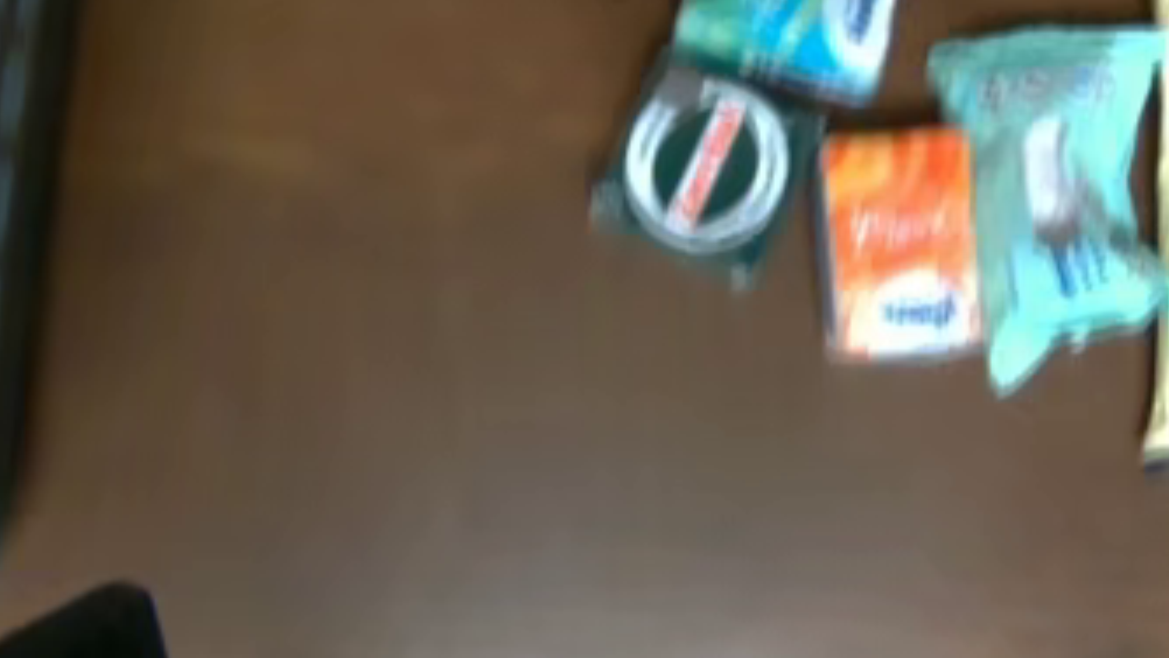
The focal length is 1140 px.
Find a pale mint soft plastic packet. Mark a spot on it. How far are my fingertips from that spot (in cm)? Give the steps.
Where the fingertips would meet: at (693, 651), depth ≈ 9.5 cm
Pale mint soft plastic packet: at (1041, 89), depth ≈ 38.9 cm
Ahead = object depth − fingertip depth = 38.9 − 9.5 = 29.4 cm
Right of the fingertips ≈ 11.6 cm
Down from the fingertips ≈ -8.8 cm
Distance = √(ahead² + right² + down²) = √(29.4² + 11.6² + (-8.8)²) = 32.8 cm
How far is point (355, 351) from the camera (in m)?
0.407
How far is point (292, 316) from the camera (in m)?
0.408
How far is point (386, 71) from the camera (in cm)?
41.8
